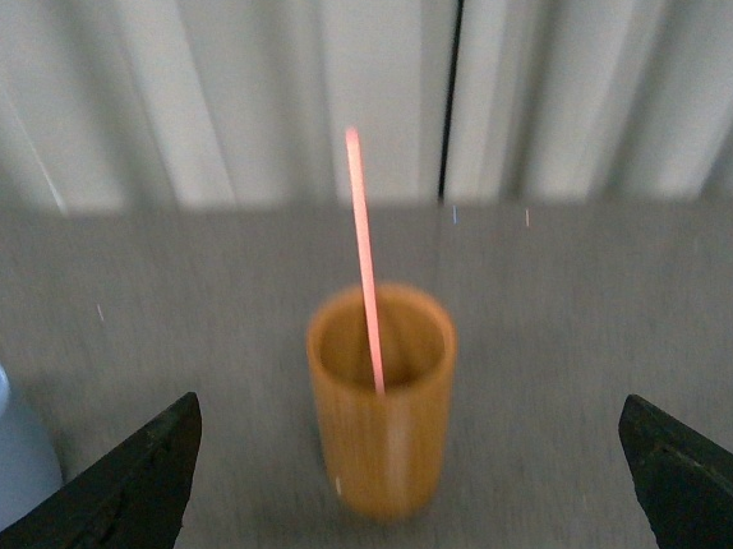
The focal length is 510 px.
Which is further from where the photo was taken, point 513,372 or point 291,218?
point 291,218

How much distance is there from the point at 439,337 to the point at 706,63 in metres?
0.467

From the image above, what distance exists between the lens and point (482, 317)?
463 mm

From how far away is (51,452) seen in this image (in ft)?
1.092

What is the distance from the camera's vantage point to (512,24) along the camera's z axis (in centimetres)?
48.7

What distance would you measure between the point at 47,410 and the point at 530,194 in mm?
557

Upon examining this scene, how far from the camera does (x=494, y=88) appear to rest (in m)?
0.521

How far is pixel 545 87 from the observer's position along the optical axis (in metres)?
0.557

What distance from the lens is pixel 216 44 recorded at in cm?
48.9

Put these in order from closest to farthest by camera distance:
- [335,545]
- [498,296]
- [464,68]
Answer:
1. [335,545]
2. [498,296]
3. [464,68]

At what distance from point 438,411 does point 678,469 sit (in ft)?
0.627

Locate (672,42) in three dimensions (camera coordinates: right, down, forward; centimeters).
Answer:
(31.7, -24.0, 53.6)

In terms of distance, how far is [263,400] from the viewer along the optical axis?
396 mm

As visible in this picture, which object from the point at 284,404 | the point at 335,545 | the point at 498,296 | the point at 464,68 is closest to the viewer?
the point at 335,545

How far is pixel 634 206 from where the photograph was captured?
59.6cm

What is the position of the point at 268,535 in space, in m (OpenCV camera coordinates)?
(-0.063, 0.167, 0.317)

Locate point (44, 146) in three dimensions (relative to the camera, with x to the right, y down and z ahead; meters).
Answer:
(-0.357, -0.142, 0.559)

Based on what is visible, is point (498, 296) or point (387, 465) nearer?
point (387, 465)

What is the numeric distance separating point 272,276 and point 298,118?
18.9 centimetres

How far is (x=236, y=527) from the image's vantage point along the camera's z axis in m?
0.322

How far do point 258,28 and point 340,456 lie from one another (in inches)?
16.10

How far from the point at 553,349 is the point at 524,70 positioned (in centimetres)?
30.4
